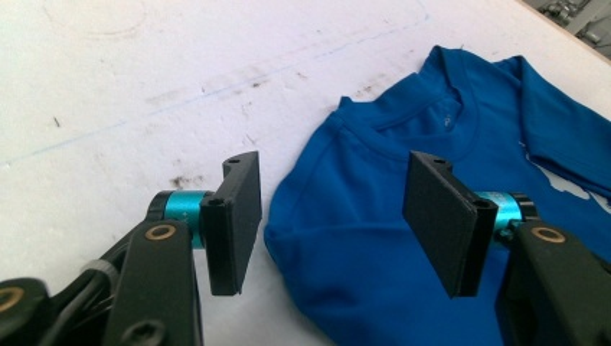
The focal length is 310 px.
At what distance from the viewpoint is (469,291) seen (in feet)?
0.256

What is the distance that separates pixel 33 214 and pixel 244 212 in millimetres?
85

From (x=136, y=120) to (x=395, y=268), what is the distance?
133 mm

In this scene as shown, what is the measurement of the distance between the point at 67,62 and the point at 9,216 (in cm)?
8.3

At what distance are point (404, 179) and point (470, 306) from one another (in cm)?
6.7

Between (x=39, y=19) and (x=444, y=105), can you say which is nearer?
(x=39, y=19)

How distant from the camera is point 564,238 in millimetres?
68

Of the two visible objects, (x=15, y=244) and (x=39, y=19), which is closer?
(x=15, y=244)

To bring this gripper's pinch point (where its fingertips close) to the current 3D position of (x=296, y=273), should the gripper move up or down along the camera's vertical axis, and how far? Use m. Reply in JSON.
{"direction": "down", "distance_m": 0.035}

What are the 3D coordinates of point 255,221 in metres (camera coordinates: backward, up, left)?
(-0.100, -0.015, 0.016)

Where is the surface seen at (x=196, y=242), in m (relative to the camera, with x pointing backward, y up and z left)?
(-0.079, -0.018, 0.028)

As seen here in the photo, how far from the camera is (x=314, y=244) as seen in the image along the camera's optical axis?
11.9cm

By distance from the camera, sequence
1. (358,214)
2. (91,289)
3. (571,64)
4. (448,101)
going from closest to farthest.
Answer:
(91,289) < (358,214) < (448,101) < (571,64)

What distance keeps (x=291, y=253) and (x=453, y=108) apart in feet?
0.532

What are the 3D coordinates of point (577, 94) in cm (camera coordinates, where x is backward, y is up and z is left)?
(-30.5, 7.7, -26.7)

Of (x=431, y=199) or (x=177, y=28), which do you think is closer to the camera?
(x=431, y=199)

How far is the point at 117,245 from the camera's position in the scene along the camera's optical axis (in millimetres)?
73

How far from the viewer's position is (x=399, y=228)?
0.145 meters

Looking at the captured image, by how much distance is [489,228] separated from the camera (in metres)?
0.073

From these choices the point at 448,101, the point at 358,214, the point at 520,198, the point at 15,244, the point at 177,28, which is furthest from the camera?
the point at 448,101

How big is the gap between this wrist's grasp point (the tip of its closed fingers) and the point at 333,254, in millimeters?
30

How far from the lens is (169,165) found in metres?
0.137

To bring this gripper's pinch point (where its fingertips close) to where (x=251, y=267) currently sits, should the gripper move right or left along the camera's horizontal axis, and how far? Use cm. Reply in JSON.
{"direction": "left", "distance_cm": 3.1}

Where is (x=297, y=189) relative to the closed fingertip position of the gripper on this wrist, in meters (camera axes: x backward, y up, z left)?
(-0.030, -0.005, 0.014)

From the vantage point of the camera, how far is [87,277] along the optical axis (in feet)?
0.208

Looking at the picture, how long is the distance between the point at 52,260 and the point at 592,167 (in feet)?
1.050

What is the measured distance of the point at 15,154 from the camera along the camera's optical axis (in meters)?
0.121
